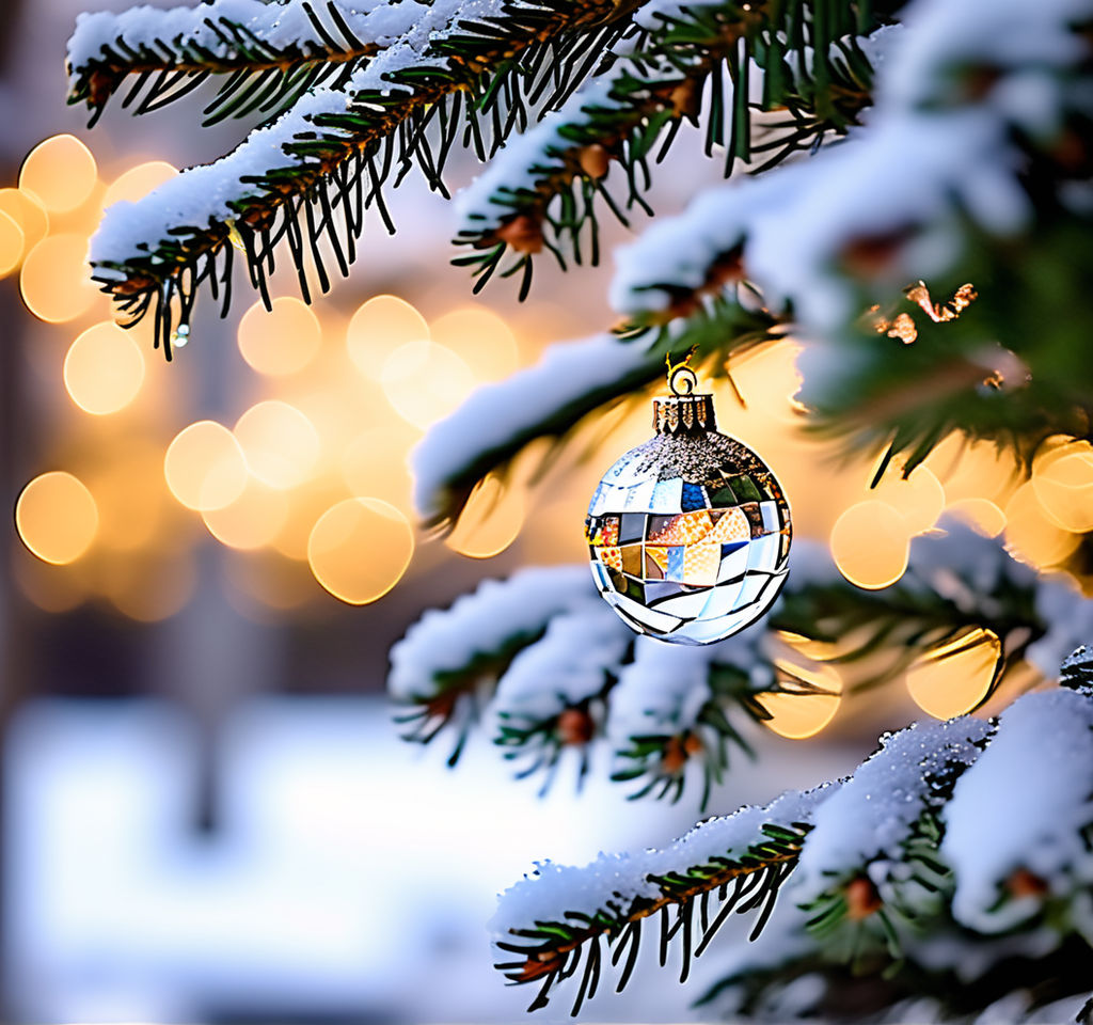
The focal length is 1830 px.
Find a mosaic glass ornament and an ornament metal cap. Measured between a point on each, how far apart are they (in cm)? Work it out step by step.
Mosaic glass ornament: pixel (687, 527), depth ~ 50.7 cm
Ornament metal cap: pixel (683, 405), depth ~ 53.6 cm
Gap in the image plane ~ 3.6 cm
Depth gap = 53.6 - 50.7 = 2.9 cm
Distance = sqrt(gap in the image plane**2 + depth gap**2) = sqrt(3.6**2 + 2.9**2) = 4.6 cm
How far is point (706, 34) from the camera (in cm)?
41.1
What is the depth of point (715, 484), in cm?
51.3
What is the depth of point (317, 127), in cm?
49.6
